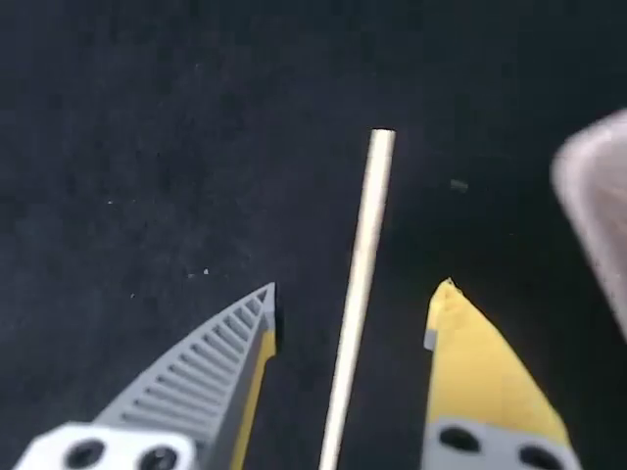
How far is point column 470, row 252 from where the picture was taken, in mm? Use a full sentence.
From the lens, point column 470, row 252 is about 186 mm away.

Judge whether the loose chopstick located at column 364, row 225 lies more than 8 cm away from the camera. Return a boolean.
True

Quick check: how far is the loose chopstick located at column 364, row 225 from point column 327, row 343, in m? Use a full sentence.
The Euclidean distance from the loose chopstick located at column 364, row 225 to point column 327, row 343 measures 0.053 m.

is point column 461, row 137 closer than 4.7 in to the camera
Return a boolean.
False

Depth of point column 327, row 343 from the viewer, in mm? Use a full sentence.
Point column 327, row 343 is at a depth of 192 mm.

